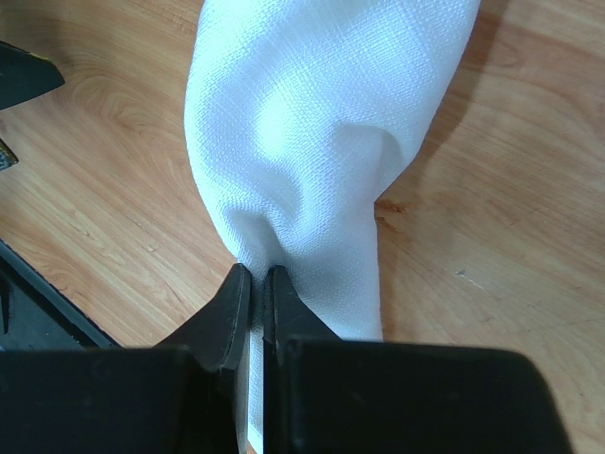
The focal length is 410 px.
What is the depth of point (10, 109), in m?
0.264
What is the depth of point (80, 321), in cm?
33.8
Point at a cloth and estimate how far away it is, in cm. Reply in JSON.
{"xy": [321, 73], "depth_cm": 11.7}
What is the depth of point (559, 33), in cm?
10.8
